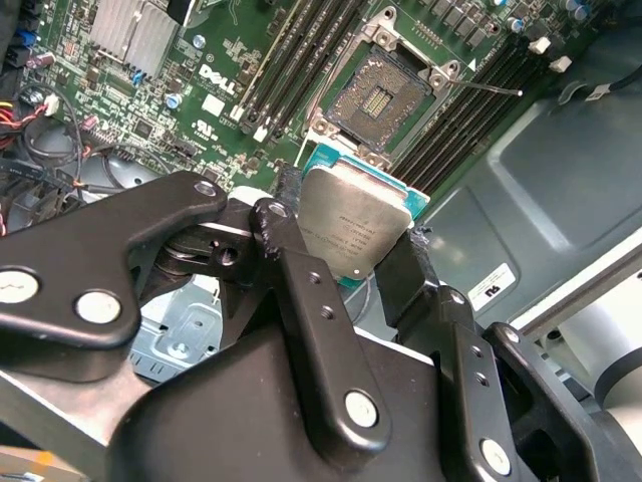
Which is at less depth: pixel <86, 297> or pixel <23, 70>? Format: JSON

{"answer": "pixel <86, 297>"}

What's the depth to pixel <447, 238> in inches? Format: JSON

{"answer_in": 11.5}

Give me the depth of pixel <61, 201>. Use inches. Format: JSON

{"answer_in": 10.5}

Find the distance between pixel <304, 85> and the camera. Use inches. Format: JSON

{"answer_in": 10.7}

please estimate depth for pixel <158, 14>
Use inches. Format: JSON

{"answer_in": 9.6}

